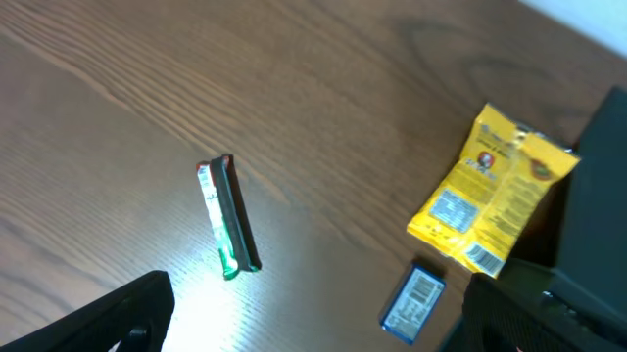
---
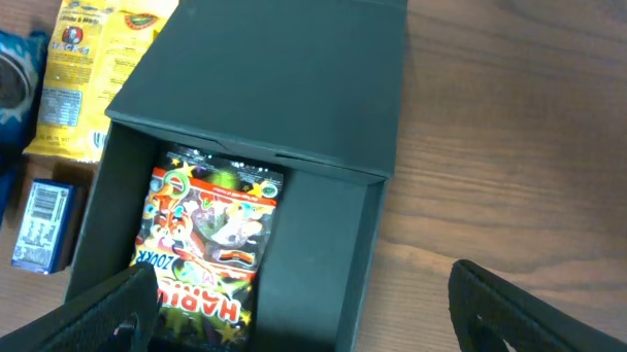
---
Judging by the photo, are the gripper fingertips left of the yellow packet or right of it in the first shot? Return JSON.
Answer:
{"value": "left"}
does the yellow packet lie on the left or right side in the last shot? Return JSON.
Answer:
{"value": "left"}
